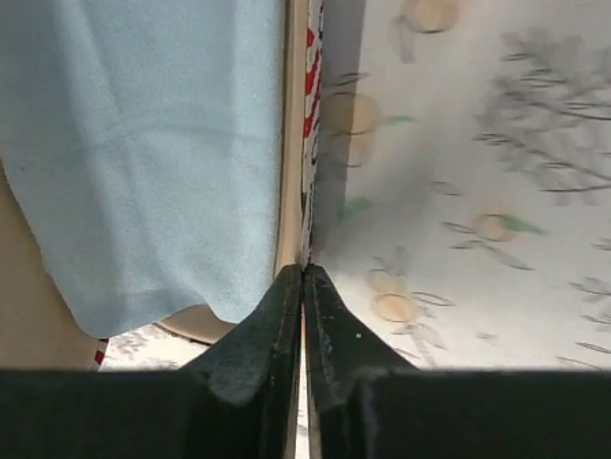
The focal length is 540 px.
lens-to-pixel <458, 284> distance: 0.140 m
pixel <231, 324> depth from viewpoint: 0.190 m
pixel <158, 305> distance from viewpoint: 0.194 m
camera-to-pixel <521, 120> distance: 0.108 m
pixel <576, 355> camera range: 0.138 m
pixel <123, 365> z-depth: 0.252 m
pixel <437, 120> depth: 0.115 m
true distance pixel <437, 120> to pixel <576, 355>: 0.073 m
